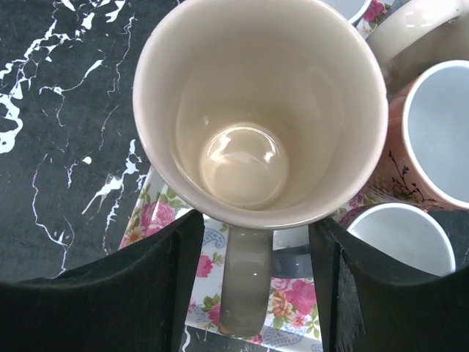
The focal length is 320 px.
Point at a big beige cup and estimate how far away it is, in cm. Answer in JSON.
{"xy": [261, 105], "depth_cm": 16.7}
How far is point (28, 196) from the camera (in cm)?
22.1
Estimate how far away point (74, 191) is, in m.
0.227
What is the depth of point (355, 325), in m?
0.071
